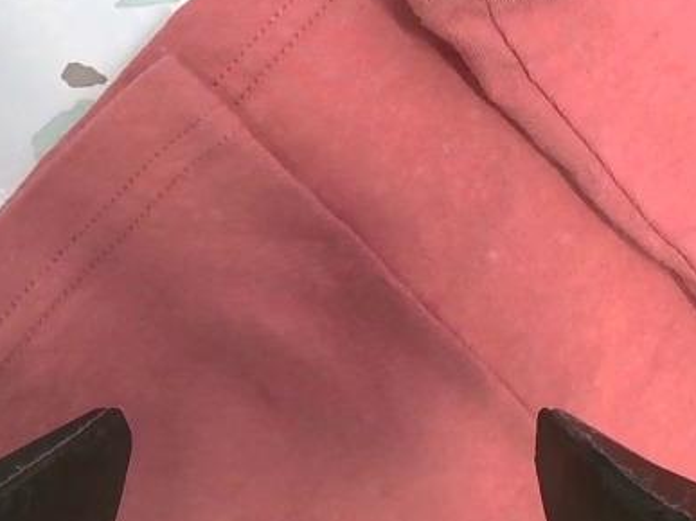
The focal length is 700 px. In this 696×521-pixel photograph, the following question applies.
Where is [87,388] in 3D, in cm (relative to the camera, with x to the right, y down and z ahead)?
(-6.1, 3.0, 16.4)

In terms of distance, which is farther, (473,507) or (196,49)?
(473,507)

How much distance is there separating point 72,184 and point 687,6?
0.15 metres

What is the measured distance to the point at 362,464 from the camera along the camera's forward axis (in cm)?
17.7

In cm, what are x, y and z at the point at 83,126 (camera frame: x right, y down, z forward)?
(-5.7, -2.9, 15.5)

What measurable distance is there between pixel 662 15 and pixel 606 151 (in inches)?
1.37

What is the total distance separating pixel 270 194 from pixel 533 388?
8.4 cm

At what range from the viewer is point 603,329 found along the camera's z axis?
0.591ft

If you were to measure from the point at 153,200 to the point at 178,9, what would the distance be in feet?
0.14

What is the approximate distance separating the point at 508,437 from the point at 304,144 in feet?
0.30

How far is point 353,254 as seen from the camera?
16.8 cm

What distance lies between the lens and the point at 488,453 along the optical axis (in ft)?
0.59

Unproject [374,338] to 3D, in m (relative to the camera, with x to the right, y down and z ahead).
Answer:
(0.007, 0.019, 0.172)

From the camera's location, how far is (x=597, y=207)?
17.6 cm

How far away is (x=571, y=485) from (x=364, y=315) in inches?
2.64

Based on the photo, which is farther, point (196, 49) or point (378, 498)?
point (378, 498)

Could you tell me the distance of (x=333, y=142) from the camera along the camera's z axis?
16.4 cm

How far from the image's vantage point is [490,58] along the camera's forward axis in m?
0.16

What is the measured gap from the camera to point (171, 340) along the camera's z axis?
16.5 cm

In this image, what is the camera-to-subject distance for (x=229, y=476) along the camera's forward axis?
0.17 meters
